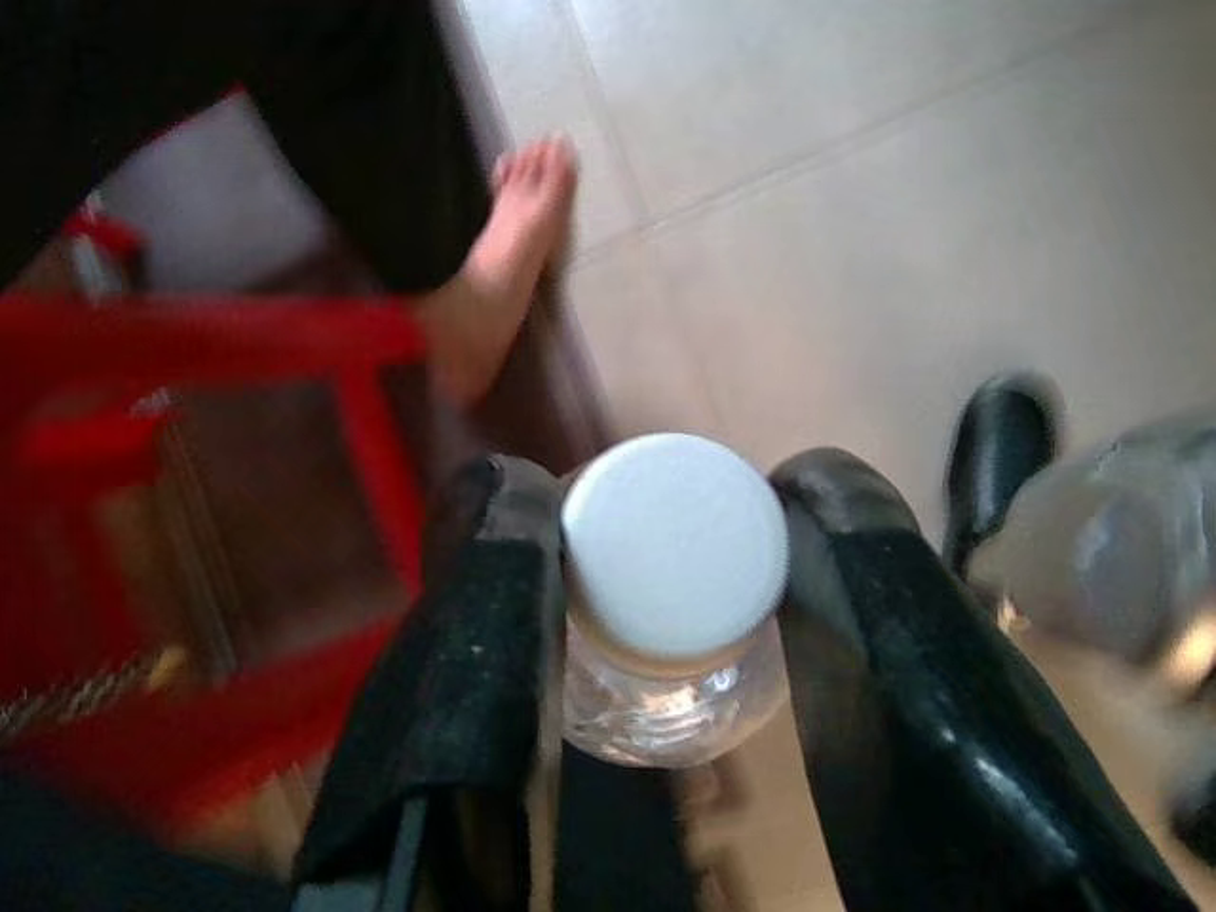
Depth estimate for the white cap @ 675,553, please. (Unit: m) Approx. 0.086 m
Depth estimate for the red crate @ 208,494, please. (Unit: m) Approx. 0.814 m
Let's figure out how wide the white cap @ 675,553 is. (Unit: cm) Approx. 2.5 cm
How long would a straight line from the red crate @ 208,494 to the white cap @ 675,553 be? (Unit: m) Approx. 0.854 m
